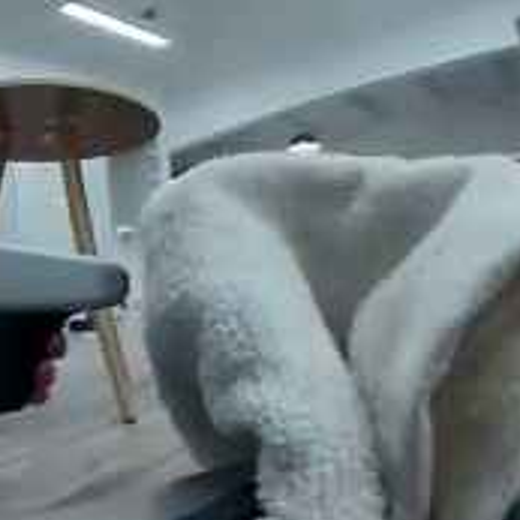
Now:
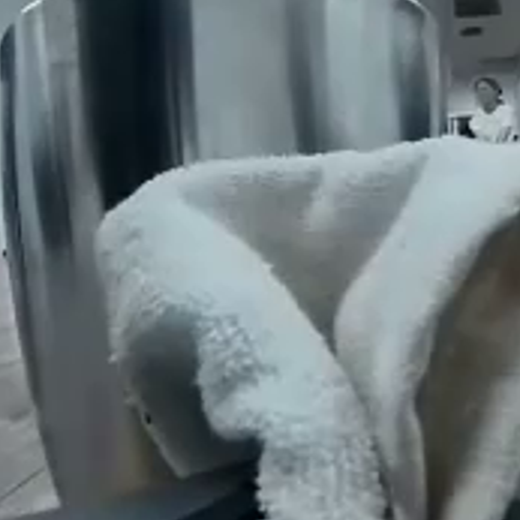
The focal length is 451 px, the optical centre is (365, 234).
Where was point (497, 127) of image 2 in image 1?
out of view
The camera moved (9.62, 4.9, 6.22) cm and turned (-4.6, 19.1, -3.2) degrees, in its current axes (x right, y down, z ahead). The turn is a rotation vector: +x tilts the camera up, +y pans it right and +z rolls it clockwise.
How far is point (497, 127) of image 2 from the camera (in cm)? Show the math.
Same point in image 1: out of view, so can't triangulate
Estimated depth ≈ 353.3 cm
